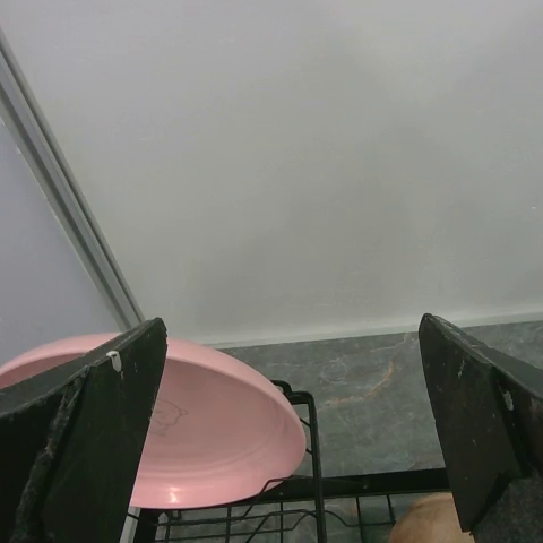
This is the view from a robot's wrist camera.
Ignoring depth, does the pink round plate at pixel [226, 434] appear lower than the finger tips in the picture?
Yes.
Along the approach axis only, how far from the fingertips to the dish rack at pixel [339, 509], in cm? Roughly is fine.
About 3 cm.
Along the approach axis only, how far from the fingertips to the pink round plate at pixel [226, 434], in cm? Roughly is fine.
About 3 cm.
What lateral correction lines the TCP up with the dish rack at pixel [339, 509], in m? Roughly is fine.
0.05 m to the right.
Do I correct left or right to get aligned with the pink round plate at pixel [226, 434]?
Left.
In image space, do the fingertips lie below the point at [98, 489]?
No.
